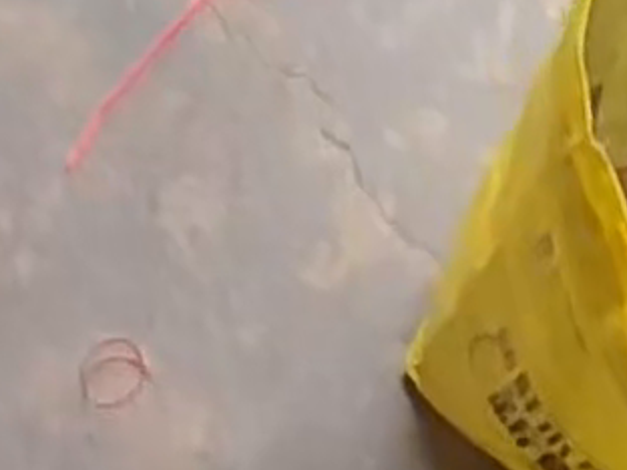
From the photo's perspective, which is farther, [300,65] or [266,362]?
[300,65]

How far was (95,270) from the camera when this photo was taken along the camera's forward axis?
796 mm

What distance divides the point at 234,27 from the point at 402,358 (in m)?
0.242

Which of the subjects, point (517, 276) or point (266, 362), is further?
point (266, 362)

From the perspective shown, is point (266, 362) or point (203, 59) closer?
point (266, 362)

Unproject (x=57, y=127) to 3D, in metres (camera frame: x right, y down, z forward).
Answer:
(-0.152, -0.063, 0.832)

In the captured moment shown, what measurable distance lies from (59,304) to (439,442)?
23.0 centimetres

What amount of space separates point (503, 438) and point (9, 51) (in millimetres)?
395

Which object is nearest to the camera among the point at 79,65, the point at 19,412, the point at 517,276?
the point at 517,276

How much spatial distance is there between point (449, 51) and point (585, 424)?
0.366 metres

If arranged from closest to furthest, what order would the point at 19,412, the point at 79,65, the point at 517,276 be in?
the point at 517,276
the point at 19,412
the point at 79,65

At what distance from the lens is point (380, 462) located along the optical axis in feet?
2.463

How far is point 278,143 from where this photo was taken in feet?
2.724

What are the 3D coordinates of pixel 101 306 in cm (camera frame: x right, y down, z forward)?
(-12.0, 4.1, 78.7)

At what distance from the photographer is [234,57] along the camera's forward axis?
0.854 metres

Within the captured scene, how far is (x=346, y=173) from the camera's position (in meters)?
0.821

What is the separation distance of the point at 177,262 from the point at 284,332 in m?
0.075

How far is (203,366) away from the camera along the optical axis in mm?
773

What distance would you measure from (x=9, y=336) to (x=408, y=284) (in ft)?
0.751

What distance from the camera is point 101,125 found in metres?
0.832

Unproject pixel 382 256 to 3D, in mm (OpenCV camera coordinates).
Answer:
(40, 12, 793)

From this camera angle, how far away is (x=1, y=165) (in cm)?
82.3

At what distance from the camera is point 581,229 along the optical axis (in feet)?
1.776
